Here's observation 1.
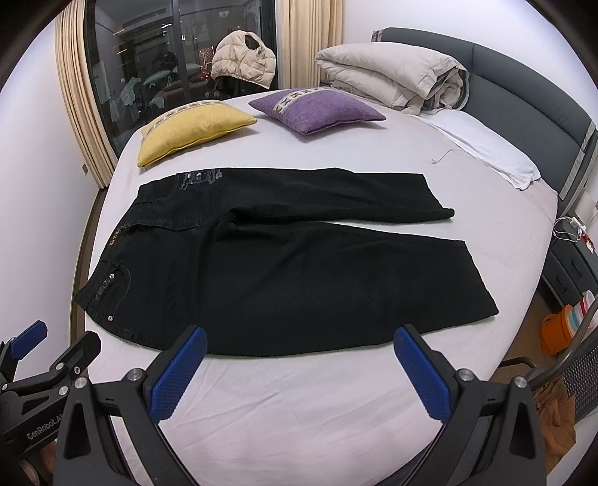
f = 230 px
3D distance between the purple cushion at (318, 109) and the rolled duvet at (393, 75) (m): 0.695
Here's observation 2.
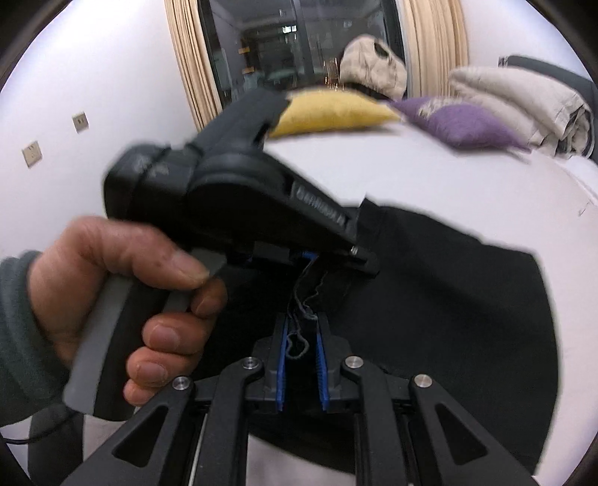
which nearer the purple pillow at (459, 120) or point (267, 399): point (267, 399)
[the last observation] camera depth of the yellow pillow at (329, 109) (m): 0.531
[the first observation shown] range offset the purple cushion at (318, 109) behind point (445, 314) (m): 0.342
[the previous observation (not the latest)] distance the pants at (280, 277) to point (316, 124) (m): 0.536
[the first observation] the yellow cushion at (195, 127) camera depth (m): 0.580
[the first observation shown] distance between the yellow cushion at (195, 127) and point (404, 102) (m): 1.071
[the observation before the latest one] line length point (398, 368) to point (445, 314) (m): 0.112
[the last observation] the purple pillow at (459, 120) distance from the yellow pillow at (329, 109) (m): 0.367
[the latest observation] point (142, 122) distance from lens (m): 0.959
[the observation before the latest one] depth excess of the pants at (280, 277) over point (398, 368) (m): 0.076
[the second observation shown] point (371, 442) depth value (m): 0.043
